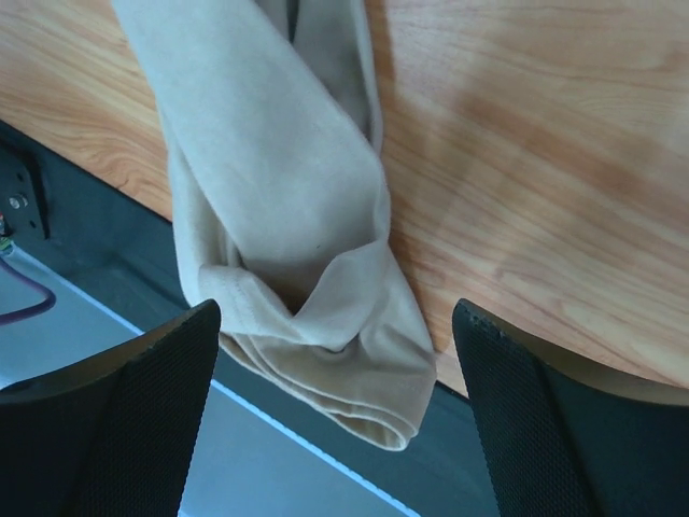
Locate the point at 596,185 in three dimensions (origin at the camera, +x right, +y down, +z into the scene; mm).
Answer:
(83, -23, 133)

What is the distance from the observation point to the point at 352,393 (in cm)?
18.8

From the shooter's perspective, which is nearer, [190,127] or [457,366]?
[190,127]

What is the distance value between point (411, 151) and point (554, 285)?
0.07m

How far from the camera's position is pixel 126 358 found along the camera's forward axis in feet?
0.31

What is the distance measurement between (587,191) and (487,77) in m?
0.05

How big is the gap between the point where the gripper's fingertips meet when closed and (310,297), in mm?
17

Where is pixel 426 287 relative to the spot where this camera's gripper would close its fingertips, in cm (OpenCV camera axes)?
(3.9, -0.7, 3.5)

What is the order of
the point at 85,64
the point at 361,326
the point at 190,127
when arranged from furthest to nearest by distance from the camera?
the point at 85,64 → the point at 361,326 → the point at 190,127

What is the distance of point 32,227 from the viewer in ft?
1.02

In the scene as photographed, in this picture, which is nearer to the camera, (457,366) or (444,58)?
(444,58)

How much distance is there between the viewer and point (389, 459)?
0.26m

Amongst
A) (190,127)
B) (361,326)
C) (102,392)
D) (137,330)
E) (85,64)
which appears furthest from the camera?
(137,330)

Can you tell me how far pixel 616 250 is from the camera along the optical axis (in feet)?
0.46

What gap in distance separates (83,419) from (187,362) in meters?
0.05

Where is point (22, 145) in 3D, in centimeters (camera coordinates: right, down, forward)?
(-21.1, -7.4, 27.4)

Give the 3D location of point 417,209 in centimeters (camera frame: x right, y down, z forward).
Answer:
(3.1, -1.9, 16.7)

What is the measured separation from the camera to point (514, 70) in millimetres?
127

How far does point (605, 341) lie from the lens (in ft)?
0.52

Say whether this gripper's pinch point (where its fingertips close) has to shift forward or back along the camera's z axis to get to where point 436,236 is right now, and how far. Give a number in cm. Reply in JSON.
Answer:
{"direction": "forward", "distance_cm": 2.0}

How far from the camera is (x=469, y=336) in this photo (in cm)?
13.4

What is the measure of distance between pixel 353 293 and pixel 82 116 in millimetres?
191

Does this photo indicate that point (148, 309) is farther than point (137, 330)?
No

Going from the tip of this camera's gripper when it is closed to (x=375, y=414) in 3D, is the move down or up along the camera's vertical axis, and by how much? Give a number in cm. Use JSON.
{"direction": "down", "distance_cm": 4.9}

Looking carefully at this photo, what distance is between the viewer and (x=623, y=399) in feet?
0.22

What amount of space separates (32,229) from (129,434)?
29.9 centimetres
